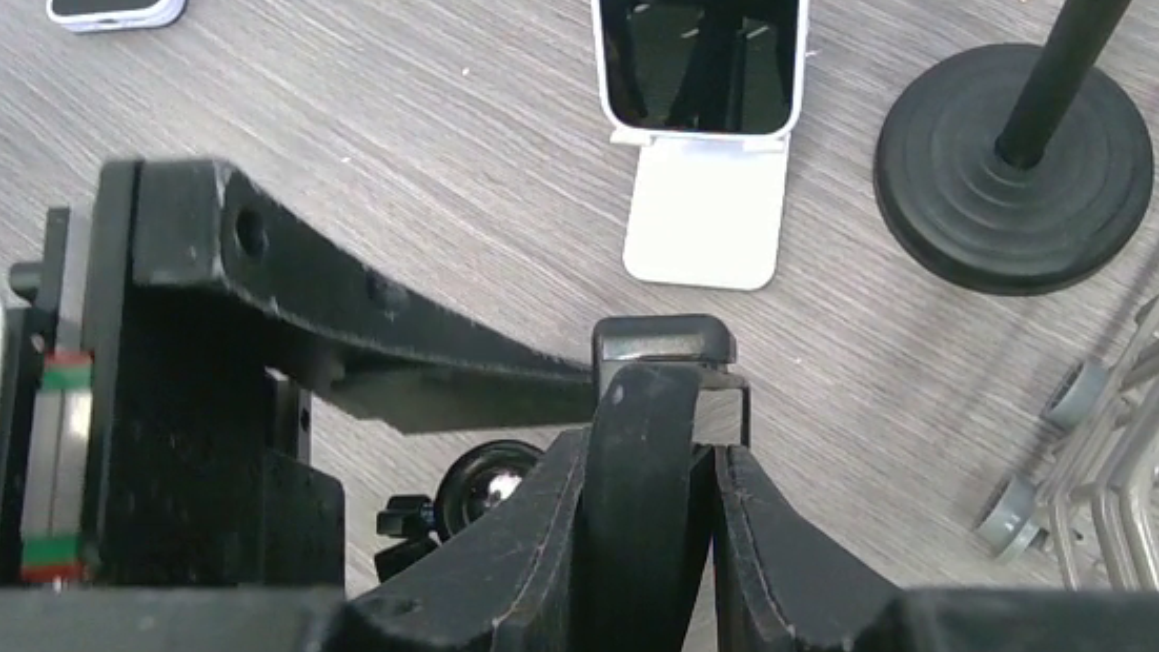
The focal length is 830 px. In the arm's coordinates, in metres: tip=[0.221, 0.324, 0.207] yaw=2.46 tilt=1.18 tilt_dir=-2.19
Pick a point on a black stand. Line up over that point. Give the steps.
Black stand: at (1025, 207)
Where the gripper would land: (654, 462)
Error right in the picture ≈ 0.119 m
Error up in the picture ≈ 0.131 m
Picture right, in the arm's axes = (cos(yaw), sin(yaw)) = (cos(2.46), sin(2.46)) = (-0.777, 0.630)
Picture up, in the arm's axes = (-sin(yaw), cos(yaw)) = (-0.630, -0.777)
Move = error right · picture right + error up · picture up = 0.119 · (-0.777, 0.630) + 0.131 · (-0.630, -0.777) = (-0.175, -0.027) m
Target = tip + move = (0.221, 0.324) + (-0.175, -0.027) = (0.046, 0.297) m
Length of the move = √((-0.175)² + (-0.027)²) = 0.177 m
Lined up before moving (within 0.02 m)? 0.177 ≥ 0.02, so no
